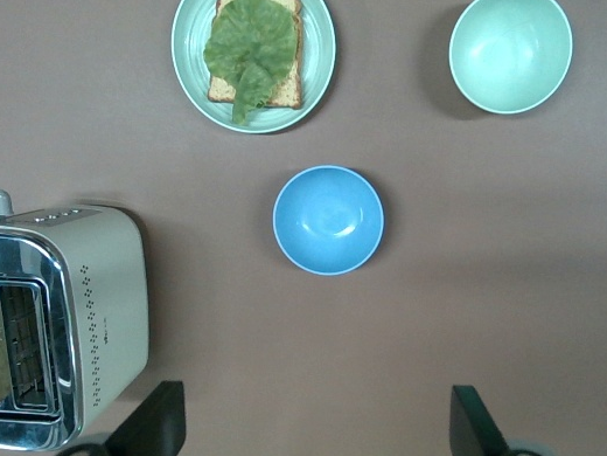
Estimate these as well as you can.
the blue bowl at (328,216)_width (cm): 14
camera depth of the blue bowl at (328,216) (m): 0.60
